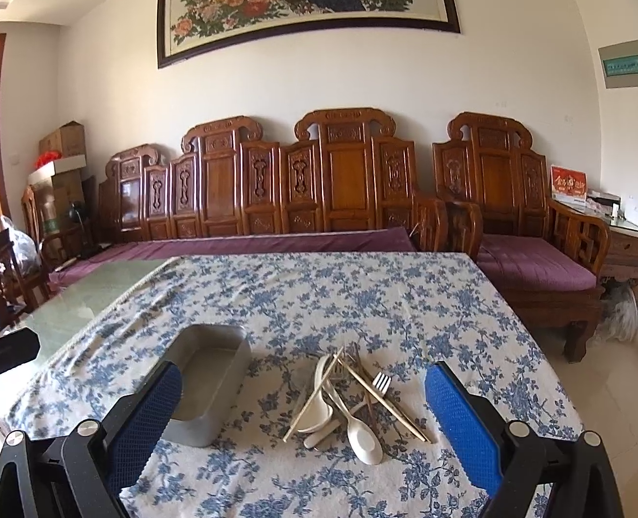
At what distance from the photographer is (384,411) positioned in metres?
0.35

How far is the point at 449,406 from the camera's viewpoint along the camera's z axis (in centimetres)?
8.9

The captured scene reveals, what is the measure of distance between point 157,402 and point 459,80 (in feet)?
5.87

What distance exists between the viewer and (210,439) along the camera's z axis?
304mm

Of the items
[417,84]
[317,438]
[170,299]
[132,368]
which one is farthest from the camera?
[417,84]

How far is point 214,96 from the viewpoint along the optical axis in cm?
151.1

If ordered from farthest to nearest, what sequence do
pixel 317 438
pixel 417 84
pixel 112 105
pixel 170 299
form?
pixel 112 105 → pixel 417 84 → pixel 170 299 → pixel 317 438

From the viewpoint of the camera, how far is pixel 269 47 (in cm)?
137.7

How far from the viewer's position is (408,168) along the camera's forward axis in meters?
1.44

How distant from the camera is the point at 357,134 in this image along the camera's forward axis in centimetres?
145.3

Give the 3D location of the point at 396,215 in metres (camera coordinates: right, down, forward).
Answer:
(0.391, -0.225, 1.480)

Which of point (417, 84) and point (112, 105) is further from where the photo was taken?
point (112, 105)

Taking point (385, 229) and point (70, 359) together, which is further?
point (385, 229)

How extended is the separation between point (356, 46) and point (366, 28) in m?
0.14

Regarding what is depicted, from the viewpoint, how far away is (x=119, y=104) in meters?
1.57

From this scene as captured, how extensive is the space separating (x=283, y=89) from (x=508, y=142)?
1.26 metres

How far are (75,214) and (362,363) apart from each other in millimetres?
2028

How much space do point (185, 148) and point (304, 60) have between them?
2.834ft

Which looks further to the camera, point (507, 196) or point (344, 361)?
point (507, 196)

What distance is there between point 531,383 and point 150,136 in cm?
216.7

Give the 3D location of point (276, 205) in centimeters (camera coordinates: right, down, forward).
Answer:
(-22.1, -28.5, 156.6)

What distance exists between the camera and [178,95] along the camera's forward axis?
1525 mm

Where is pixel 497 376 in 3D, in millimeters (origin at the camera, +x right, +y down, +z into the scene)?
(282, 176, 382)
